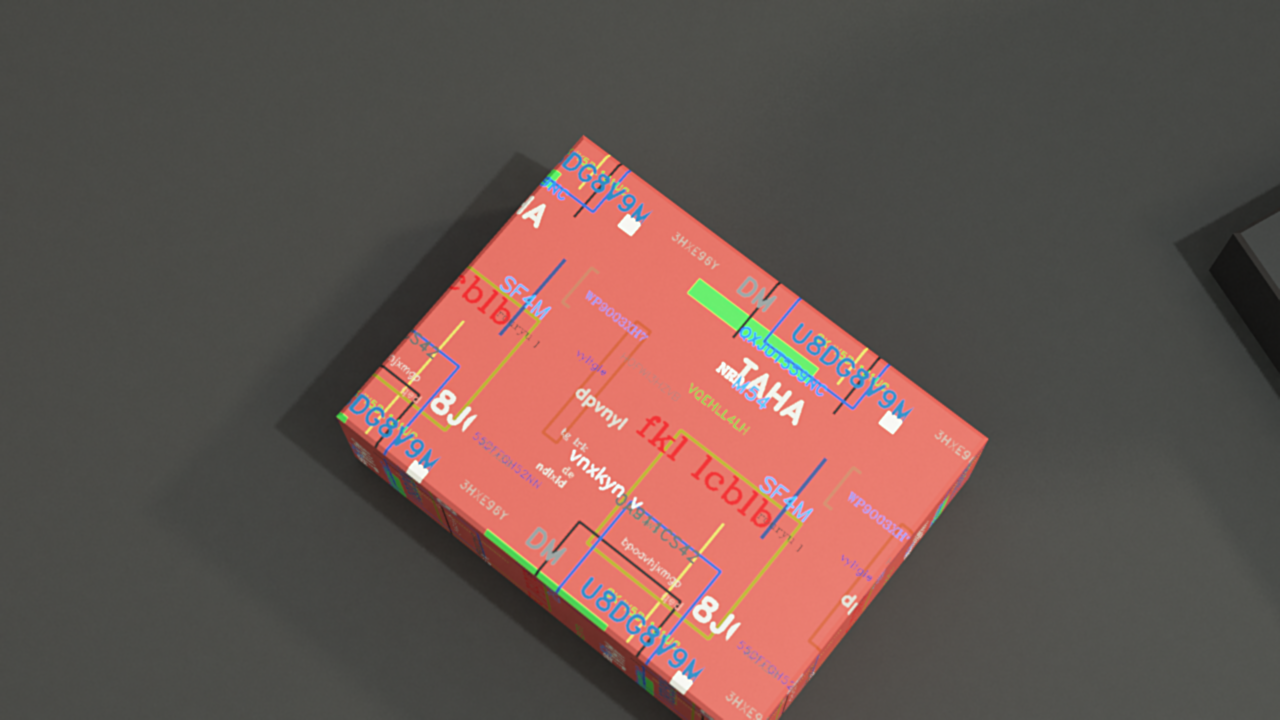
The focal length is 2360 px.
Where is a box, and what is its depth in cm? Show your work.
Position in the image: (661, 443)
Endpoints: (457, 280), (867, 604)
Size in pixels = √((867 − 457)² + (604 − 280)²) = 523 px
Physical size ≈ 8.9 cm
Depth = focal length × physical size ÷ size in pixels = 2360 × 8.9 ÷ 523 = 40.2 cm
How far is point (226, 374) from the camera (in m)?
0.430
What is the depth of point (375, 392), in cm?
39.9
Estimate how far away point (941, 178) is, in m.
0.440
